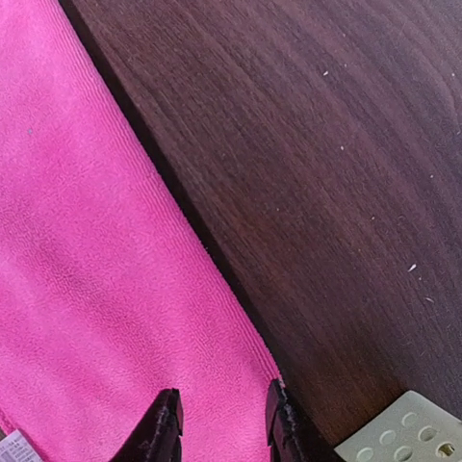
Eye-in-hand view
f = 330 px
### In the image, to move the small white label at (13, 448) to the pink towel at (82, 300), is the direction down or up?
up

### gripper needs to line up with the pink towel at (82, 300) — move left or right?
left

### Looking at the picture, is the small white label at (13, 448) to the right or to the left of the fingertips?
left

